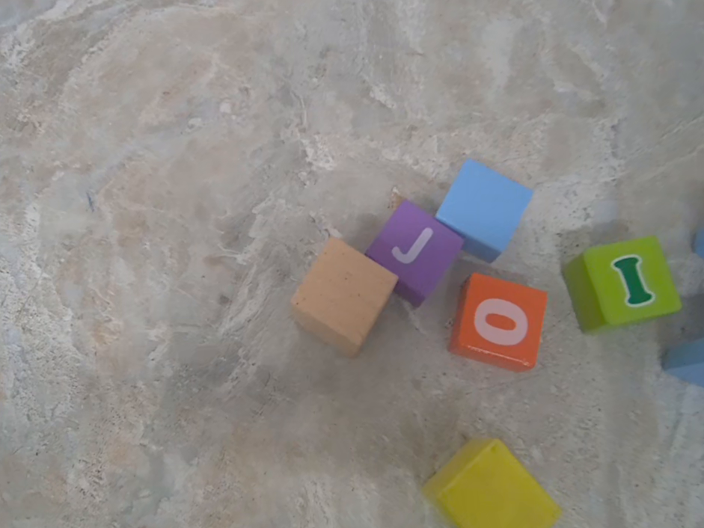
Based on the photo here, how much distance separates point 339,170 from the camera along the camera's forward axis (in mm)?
237

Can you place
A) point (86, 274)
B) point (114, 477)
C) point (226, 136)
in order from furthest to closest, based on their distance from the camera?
point (226, 136), point (86, 274), point (114, 477)

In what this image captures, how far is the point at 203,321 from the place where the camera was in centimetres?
21.2

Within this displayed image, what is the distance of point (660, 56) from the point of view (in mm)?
261

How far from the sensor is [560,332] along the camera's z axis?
8.67 inches

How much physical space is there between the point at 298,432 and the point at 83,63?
0.202m

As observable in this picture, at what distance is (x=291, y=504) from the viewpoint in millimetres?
193

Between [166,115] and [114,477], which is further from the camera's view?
[166,115]

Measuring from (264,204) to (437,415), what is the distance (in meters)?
0.114

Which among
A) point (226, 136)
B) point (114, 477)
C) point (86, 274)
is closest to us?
point (114, 477)

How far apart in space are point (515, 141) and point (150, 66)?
0.180m

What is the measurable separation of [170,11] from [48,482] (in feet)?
0.717

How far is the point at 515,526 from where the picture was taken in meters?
0.170

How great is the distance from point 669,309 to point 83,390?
0.236m

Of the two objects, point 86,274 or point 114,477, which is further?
point 86,274

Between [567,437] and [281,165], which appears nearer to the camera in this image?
[567,437]

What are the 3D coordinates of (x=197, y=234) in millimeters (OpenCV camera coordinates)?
(-72, -12, 224)

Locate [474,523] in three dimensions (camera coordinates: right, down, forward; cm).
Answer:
(3.9, 8.1, 17.0)

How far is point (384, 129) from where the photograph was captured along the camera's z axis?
9.60 inches

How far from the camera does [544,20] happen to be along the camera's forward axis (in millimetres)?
265

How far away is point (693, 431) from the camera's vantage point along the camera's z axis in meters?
0.212

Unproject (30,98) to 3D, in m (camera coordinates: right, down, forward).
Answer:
(-0.163, -0.078, 0.239)

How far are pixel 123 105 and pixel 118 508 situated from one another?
17.5 centimetres
